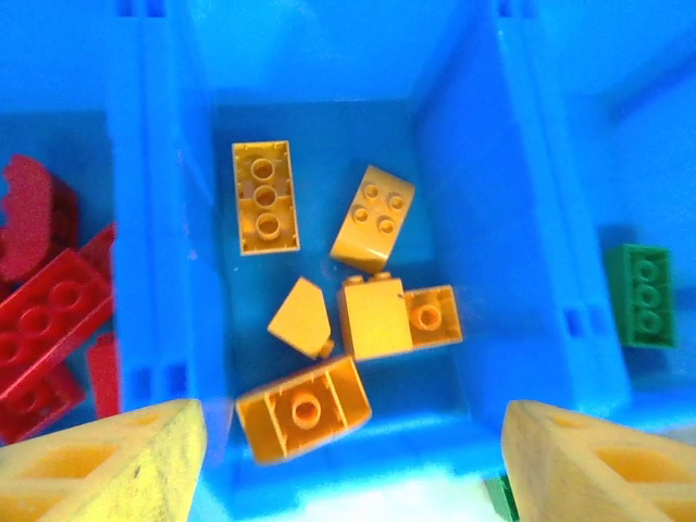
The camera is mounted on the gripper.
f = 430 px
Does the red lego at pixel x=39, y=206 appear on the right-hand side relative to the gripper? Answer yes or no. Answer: no
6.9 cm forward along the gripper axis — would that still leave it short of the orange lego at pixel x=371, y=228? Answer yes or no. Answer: yes
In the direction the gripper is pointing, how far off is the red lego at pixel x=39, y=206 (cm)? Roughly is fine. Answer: 13
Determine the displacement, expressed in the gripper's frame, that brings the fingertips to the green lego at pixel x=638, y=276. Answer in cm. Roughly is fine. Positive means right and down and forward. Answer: (18, 7, 16)
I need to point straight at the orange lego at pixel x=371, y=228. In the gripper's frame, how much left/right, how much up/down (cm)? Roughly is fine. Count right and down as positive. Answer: (1, 3)
